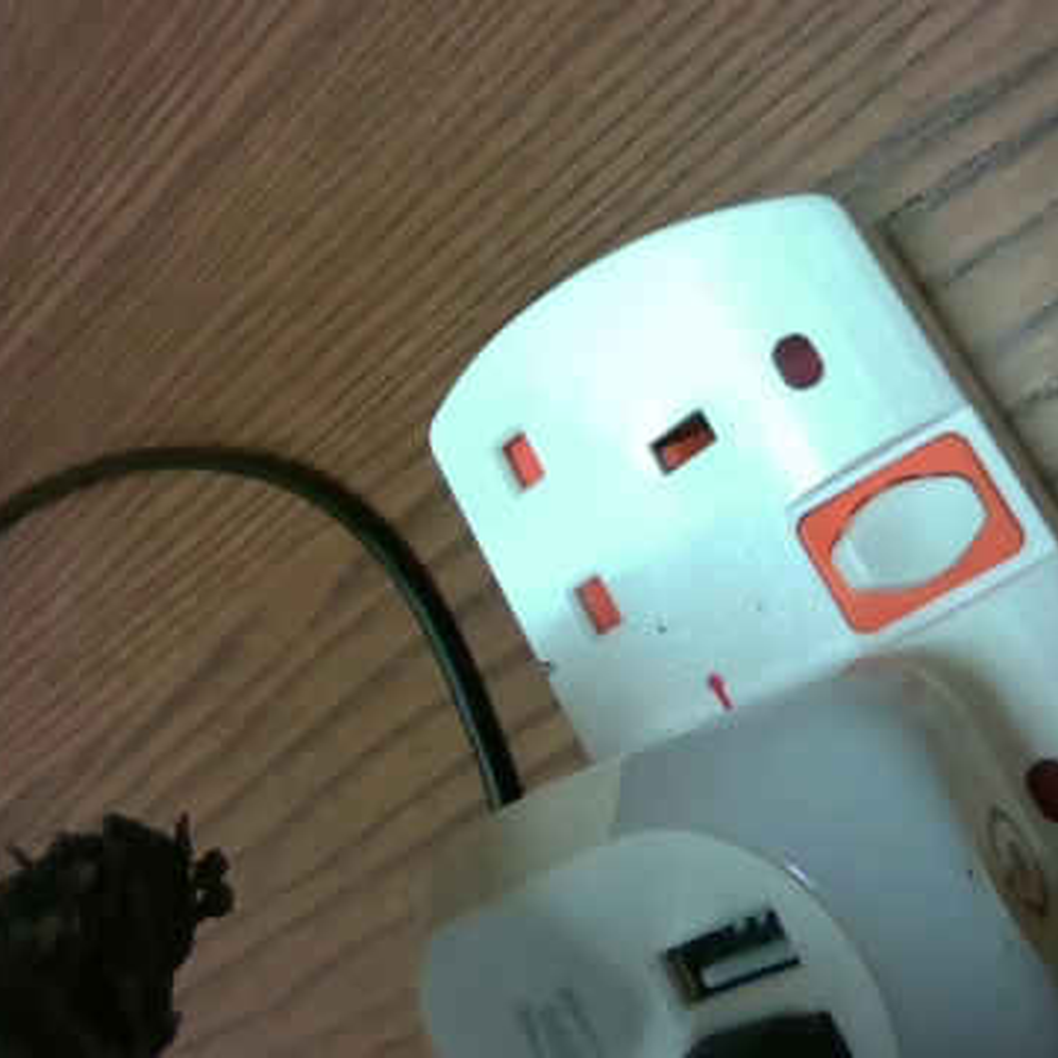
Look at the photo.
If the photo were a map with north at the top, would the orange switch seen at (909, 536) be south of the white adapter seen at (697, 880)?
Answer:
No.
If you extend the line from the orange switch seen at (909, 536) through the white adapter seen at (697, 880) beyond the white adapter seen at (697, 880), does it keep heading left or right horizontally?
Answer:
Left.
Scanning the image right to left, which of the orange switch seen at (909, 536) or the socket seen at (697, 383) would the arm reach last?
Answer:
The socket.
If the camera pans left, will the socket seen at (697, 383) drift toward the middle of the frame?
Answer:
No.
